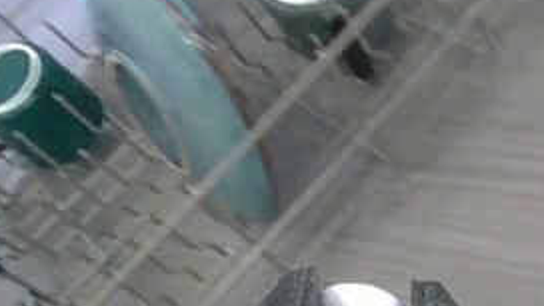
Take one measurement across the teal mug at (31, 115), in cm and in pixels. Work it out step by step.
Actual size ≈ 9.0 cm
Opposite edges: (24, 155), (43, 51)
Apparent size = sqrt((43 - 24)^2 + (155 - 51)^2) = 106 px
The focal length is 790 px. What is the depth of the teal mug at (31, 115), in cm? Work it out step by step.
Distance = focal length * actual size / apparent size = 790 * 9.0 / 106 = 67.1 cm
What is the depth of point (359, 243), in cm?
58.4
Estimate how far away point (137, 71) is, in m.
0.482
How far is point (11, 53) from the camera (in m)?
0.663
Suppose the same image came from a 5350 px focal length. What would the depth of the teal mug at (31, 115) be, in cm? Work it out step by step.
Distance = focal length * actual size / apparent size = 5350 * 9.0 / 106 = 454.2 cm
